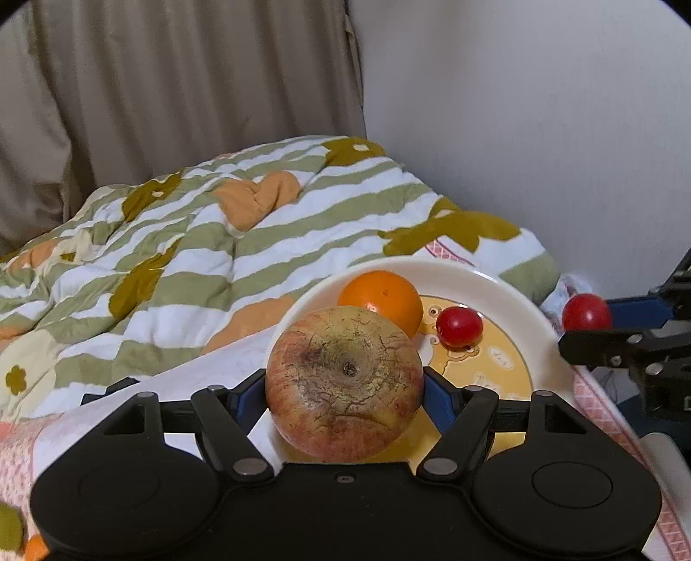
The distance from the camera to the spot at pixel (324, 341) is 12 centimetres.
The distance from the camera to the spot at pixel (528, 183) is 62 centimetres.
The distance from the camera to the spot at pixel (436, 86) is 72 centimetres.
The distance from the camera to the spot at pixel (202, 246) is 58 centimetres.
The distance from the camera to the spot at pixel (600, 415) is 17 centimetres.
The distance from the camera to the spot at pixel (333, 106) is 116 centimetres.
